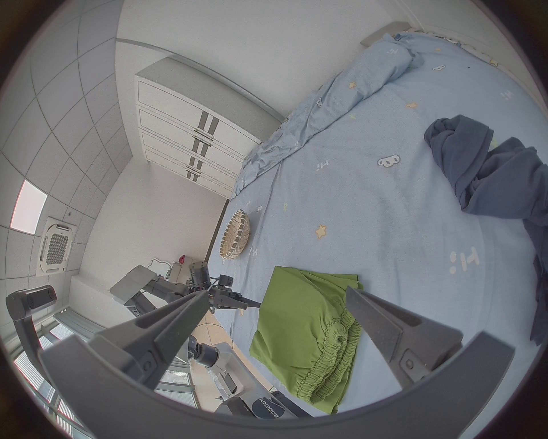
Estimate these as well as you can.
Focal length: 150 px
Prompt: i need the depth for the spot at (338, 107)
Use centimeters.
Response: 47.4 centimeters.

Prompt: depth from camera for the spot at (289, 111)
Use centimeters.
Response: 144.3 centimeters.

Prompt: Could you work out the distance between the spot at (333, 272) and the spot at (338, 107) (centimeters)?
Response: 60.0 centimeters.

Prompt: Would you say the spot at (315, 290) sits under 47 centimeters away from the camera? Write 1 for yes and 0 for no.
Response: 1

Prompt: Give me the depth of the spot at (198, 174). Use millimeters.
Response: 2137 millimeters.

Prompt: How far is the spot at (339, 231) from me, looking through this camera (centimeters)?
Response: 32.6 centimeters.

